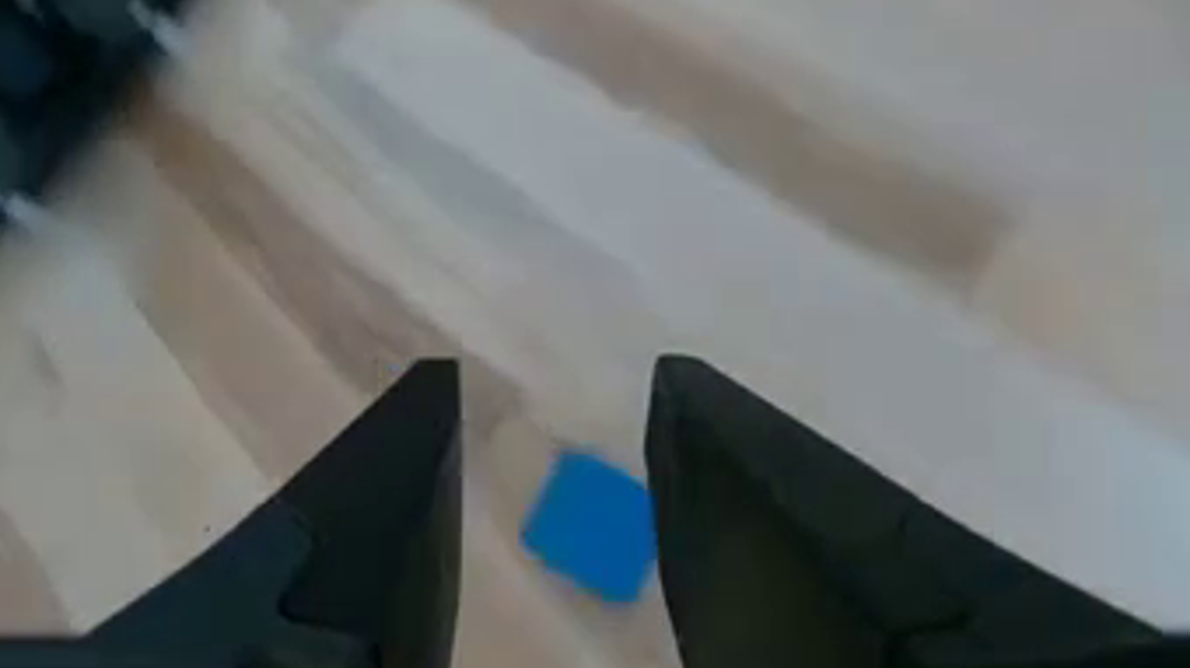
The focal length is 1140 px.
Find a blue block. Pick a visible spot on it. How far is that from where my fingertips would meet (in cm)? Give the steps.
Where the fingertips would meet: pixel (562, 412), depth ≈ 10.9 cm
Blue block: pixel (586, 536), depth ≈ 31.1 cm
Forward = object depth - fingertip depth = 31.1 - 10.9 = 20.2 cm
Right of the fingertips ≈ 2.6 cm
Down from the fingertips ≈ 6.8 cm
Straight-line distance = √(forward² + right² + down²) = √(20.2² + 2.6² + 6.8²) = 21.5 cm
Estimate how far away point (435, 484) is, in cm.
8.0
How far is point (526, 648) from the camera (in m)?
0.314
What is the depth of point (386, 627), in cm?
6.2
